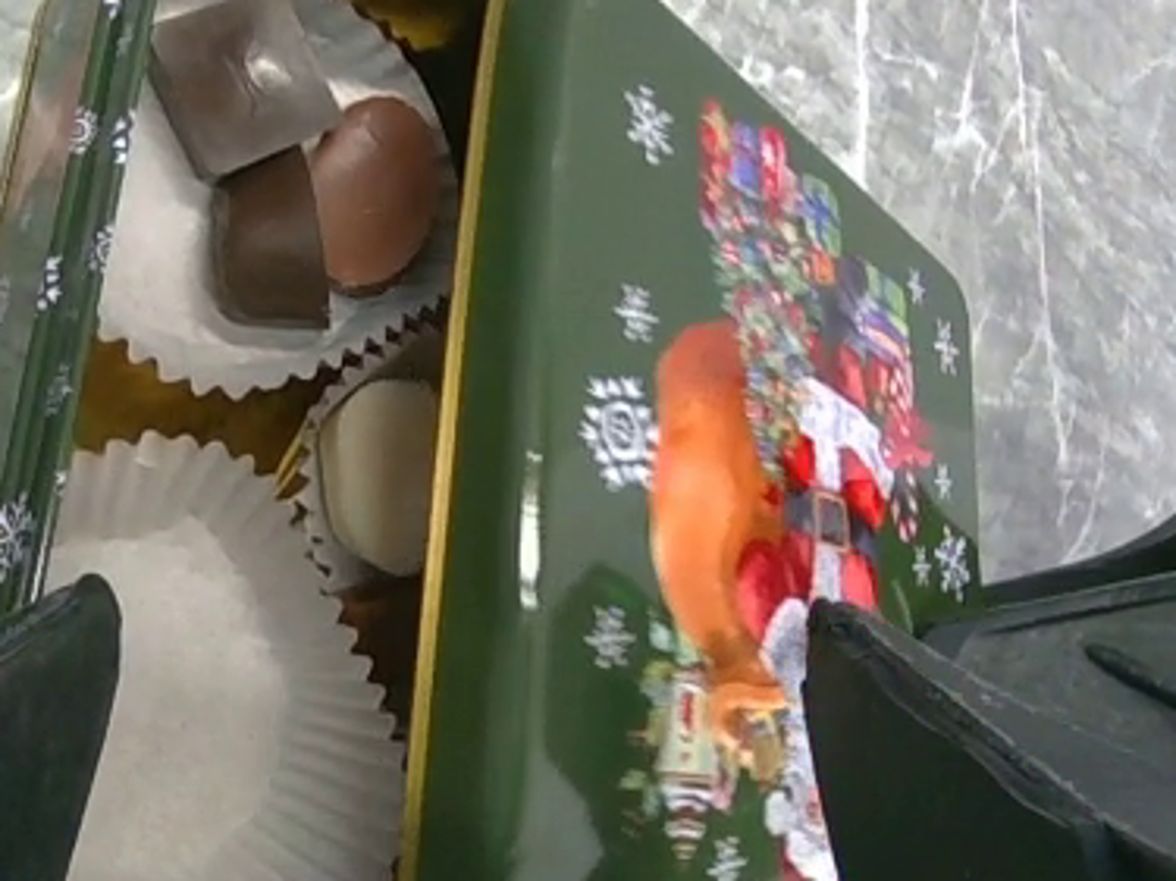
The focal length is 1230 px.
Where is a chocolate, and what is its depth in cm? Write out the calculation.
Location: (239, 83)
Edge pixels: (205, 8), (271, 154)
Size in the image = √((271 − 205)² + (154 − 8)²) = 160 px
Actual size ≈ 2.5 cm
Distance = focal length × actual size ÷ size in the image = 1230 × 2.5 ÷ 160 = 19.2 cm
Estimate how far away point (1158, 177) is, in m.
0.522
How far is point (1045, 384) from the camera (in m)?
0.425
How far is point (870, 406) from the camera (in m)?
0.250
